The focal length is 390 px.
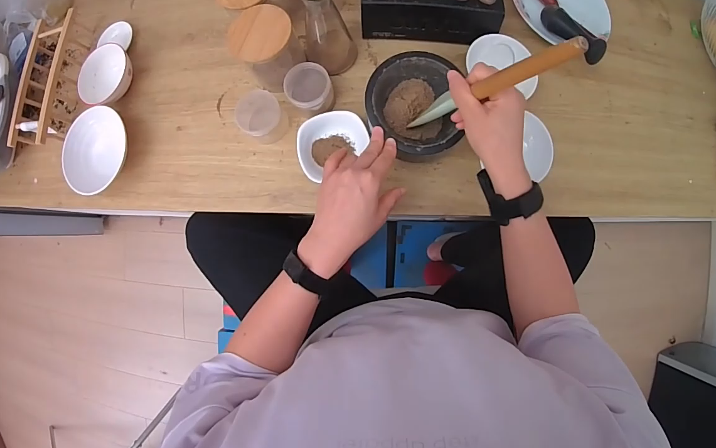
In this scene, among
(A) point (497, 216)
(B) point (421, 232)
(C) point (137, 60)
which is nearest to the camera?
(A) point (497, 216)

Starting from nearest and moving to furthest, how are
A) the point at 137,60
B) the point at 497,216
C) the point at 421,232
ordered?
the point at 497,216 < the point at 137,60 < the point at 421,232

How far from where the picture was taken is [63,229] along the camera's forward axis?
1.222 m

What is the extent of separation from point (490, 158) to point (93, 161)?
57.5 cm

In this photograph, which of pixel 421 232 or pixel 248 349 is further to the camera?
pixel 421 232

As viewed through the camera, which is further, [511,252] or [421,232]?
[421,232]

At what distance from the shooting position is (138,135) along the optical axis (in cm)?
56.5

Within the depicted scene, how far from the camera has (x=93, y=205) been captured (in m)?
0.568

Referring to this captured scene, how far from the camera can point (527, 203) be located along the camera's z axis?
1.196ft

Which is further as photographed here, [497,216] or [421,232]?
[421,232]

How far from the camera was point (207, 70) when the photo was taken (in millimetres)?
570

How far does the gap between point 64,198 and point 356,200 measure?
56.8 cm

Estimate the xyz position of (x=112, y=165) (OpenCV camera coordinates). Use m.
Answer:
(-0.375, -0.087, 0.501)

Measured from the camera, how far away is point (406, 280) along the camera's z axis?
44.48 inches

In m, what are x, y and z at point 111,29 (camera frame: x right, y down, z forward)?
(-0.461, -0.364, 0.550)

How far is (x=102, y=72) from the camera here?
0.543 m

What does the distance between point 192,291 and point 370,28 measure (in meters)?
1.173

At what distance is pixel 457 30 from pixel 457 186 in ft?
0.781

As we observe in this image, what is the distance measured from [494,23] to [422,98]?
0.563ft

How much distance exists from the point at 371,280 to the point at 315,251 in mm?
732

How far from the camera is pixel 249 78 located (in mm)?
566

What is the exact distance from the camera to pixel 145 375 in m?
1.323

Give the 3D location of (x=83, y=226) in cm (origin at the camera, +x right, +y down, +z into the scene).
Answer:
(-107.8, 2.4, 123.9)
